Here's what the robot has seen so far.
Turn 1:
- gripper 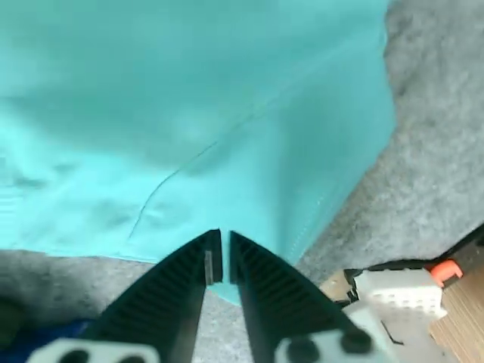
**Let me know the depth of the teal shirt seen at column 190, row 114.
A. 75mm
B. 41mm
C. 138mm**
C

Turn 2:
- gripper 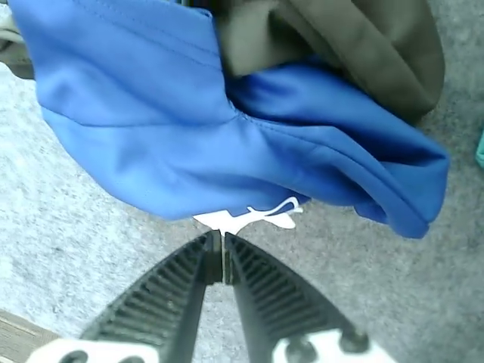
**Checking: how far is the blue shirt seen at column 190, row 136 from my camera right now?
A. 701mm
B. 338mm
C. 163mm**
C

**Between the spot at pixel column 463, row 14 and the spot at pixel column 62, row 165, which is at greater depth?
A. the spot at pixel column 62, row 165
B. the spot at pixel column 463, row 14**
A

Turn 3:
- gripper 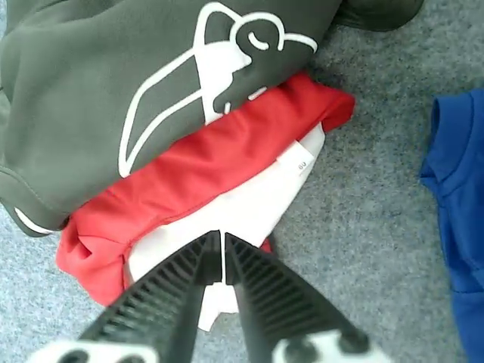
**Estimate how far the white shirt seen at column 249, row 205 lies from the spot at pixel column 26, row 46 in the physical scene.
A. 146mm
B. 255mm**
A

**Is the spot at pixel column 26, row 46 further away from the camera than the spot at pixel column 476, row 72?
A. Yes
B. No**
B

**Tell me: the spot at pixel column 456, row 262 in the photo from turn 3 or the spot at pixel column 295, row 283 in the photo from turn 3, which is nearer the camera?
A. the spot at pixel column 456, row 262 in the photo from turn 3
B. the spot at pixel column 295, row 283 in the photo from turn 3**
B

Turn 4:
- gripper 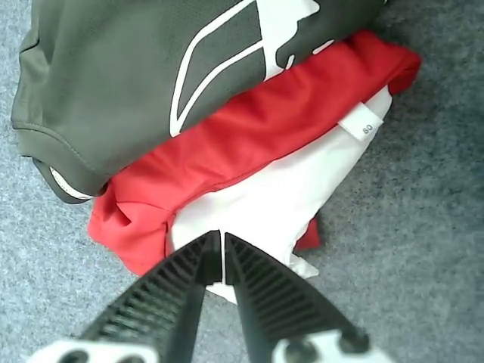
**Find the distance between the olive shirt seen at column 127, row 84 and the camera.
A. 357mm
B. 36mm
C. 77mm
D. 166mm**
D

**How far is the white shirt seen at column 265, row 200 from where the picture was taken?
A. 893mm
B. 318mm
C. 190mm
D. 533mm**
C

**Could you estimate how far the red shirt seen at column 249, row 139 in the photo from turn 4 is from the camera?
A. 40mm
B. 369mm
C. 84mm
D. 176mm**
D

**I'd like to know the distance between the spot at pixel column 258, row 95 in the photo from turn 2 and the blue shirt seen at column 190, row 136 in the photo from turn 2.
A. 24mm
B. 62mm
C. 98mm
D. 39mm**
D

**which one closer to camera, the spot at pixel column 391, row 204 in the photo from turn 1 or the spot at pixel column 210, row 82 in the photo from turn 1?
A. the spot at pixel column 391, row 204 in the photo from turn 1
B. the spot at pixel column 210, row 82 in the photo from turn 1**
B

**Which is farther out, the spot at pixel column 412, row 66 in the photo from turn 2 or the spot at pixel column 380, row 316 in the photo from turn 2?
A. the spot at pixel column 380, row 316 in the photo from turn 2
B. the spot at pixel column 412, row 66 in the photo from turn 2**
A

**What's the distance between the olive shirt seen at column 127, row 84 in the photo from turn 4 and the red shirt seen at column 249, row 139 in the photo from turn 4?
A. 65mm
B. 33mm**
A

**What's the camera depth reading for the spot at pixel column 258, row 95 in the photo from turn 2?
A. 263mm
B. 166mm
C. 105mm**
B

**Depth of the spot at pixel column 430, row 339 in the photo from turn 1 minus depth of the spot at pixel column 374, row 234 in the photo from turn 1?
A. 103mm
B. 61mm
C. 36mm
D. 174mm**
C

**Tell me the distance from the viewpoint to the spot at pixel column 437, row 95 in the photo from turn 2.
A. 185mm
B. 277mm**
A

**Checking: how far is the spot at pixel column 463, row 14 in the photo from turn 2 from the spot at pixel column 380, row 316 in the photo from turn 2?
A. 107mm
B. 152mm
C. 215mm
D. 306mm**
C

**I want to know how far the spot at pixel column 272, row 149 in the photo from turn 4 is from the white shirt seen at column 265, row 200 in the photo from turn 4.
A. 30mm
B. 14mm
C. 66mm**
A

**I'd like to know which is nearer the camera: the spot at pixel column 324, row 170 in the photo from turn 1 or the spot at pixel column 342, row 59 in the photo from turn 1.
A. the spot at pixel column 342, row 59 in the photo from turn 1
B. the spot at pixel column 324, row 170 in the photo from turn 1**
A

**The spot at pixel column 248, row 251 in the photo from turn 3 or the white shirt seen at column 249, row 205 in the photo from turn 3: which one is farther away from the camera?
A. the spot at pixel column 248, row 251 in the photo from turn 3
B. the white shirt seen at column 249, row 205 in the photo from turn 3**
B

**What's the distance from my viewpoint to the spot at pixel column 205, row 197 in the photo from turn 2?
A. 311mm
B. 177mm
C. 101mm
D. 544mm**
B

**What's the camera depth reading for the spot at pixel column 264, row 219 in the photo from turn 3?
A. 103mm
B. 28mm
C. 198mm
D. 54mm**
C

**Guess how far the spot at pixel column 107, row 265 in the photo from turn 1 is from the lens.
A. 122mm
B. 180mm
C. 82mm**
B

